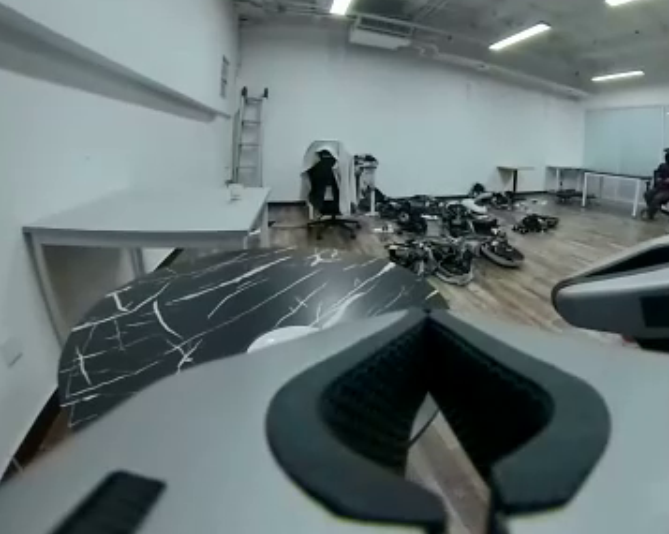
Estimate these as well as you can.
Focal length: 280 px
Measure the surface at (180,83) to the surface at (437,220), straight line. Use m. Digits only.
3.30
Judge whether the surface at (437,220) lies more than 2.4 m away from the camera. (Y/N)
Y.
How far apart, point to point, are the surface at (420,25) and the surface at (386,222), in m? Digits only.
3.03
